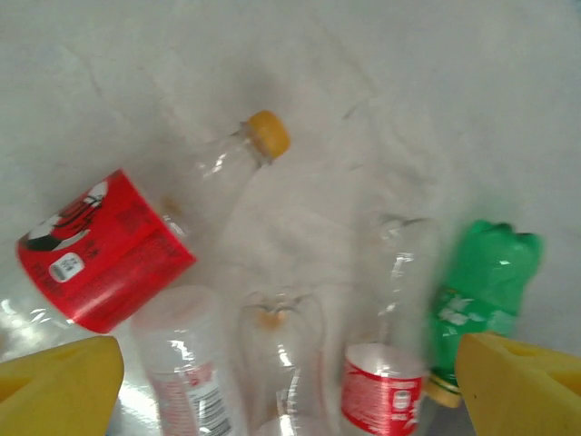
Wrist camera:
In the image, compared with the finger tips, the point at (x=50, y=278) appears higher.
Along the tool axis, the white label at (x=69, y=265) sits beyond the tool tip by 75 millimetres.
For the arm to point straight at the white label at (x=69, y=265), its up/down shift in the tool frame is 22 millimetres down.
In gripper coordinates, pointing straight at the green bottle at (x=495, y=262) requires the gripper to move down.
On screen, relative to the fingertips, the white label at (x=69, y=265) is higher.
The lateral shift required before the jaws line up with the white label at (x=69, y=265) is 104 millimetres to the left.
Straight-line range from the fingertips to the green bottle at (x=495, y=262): 266 millimetres.
